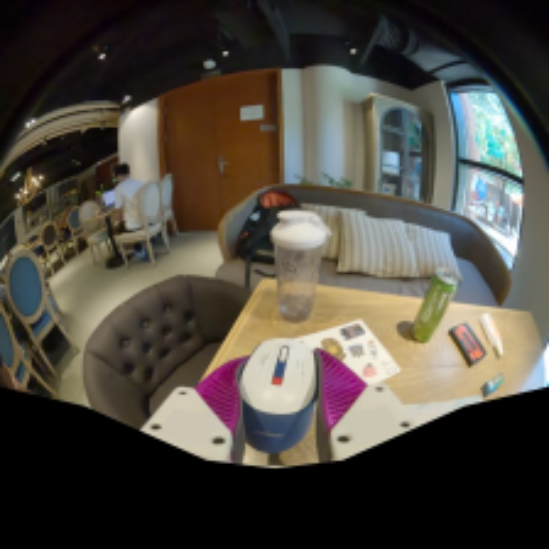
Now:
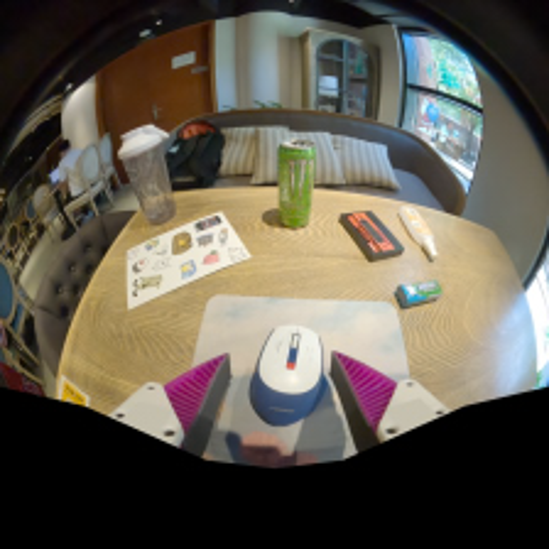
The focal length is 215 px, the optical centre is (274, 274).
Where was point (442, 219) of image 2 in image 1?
[502, 316]
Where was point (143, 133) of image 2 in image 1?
[310, 224]
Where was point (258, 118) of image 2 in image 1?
[337, 198]
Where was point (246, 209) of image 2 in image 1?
[381, 320]
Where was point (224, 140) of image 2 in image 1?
hidden
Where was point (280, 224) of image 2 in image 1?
[412, 337]
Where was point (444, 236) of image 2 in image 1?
[504, 333]
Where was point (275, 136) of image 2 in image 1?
[358, 221]
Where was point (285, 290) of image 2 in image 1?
[427, 397]
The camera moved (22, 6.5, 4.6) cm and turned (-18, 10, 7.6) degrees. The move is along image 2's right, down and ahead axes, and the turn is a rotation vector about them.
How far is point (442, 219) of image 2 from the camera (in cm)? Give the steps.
Match in image 1: (502, 316)
Lens distortion: too large to triangulate
Depth ~ 43.0 cm
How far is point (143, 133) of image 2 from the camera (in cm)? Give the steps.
Match in image 1: (310, 224)
Lens distortion: too large to triangulate
Depth ~ 26.6 cm
